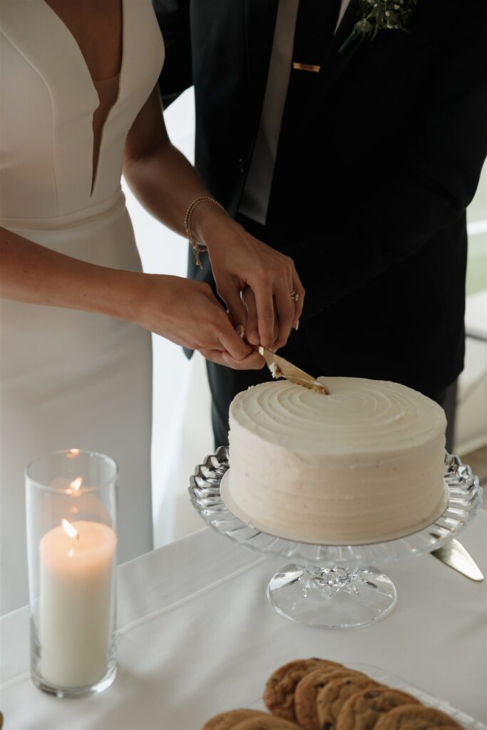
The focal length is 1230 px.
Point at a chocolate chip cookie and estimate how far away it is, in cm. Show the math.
Location: (288, 685)
Opposite edges: (268, 708), (315, 659)
Apparent size = √((315 − 268)² + (708 − 659)²) = 68 px
True size ≈ 5.8 cm
Depth = focal length × true size ÷ apparent size = 1230 × 5.8 ÷ 68 = 104.9 cm
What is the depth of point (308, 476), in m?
1.165
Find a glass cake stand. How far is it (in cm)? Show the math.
Location: (334, 567)
Opposite edges: (207, 522), (454, 536)
Apparent size = √((454 − 207)² + (536 − 522)²) = 247 px
True size ≈ 25.0 cm
Depth = focal length × true size ÷ apparent size = 1230 × 25.0 ÷ 247 = 124.5 cm
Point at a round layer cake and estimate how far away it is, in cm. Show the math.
Location: (337, 460)
Opposite edges: (230, 456), (443, 465)
Apparent size = √((443 − 230)² + (465 − 456)²) = 213 px
True size ≈ 20.6 cm
Depth = focal length × true size ÷ apparent size = 1230 × 20.6 ÷ 213 = 119.0 cm
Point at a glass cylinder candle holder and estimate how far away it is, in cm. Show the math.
Location: (71, 572)
Opposite edges: (71, 449), (71, 696)
Apparent size = 696 − 449 = 247 px
True size ≈ 21.5 cm
Depth = focal length × true size ÷ apparent size = 1230 × 21.5 ÷ 247 = 107.1 cm
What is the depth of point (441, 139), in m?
1.793
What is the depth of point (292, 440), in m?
1.168
